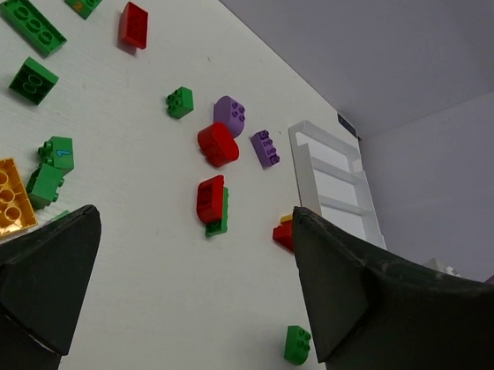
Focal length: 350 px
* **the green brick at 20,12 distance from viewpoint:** 14.5 inches
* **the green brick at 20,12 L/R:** left
